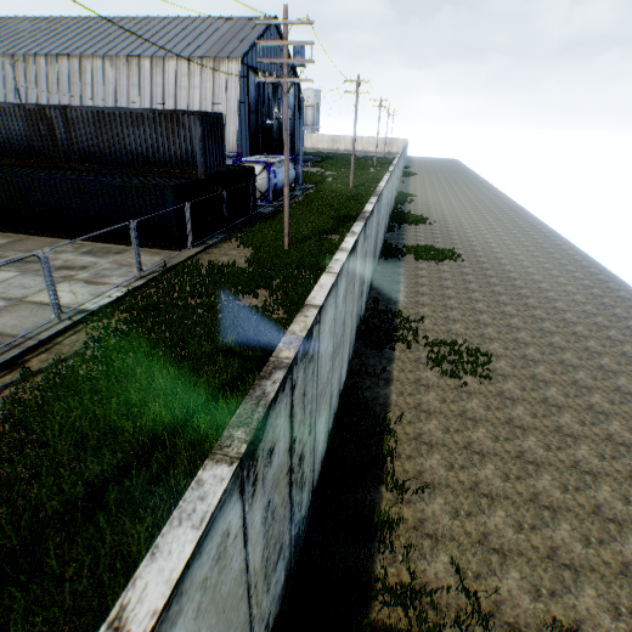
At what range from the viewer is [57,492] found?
641cm

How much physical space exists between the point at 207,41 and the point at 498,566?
52.1 m

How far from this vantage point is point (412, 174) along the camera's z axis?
50.4 metres

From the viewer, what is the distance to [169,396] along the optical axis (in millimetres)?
8580

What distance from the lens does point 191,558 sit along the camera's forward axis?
6.97 ft

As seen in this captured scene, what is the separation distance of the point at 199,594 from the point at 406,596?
422cm

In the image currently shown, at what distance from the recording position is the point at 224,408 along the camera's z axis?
8.09m

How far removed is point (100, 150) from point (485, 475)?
21.8 metres

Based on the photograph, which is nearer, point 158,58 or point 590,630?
point 590,630

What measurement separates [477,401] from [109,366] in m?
8.91

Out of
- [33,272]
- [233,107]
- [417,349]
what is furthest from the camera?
[233,107]

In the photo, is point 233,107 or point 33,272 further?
point 233,107

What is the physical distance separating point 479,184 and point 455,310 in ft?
126

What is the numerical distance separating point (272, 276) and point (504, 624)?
40.8 ft

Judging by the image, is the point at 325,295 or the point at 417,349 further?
the point at 417,349

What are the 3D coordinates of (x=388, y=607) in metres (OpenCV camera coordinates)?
(0.97, 3.83, 5.31)

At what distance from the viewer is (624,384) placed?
10.0 m

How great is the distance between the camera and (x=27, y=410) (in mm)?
8353

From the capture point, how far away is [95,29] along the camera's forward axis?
47422 millimetres

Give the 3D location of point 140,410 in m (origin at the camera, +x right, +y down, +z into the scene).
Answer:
(-3.48, 1.85, 7.93)

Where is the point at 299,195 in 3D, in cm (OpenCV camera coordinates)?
(-140, -1076, 3394)

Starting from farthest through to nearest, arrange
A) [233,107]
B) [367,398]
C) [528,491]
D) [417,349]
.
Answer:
[233,107]
[417,349]
[367,398]
[528,491]

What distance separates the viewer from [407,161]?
72681mm
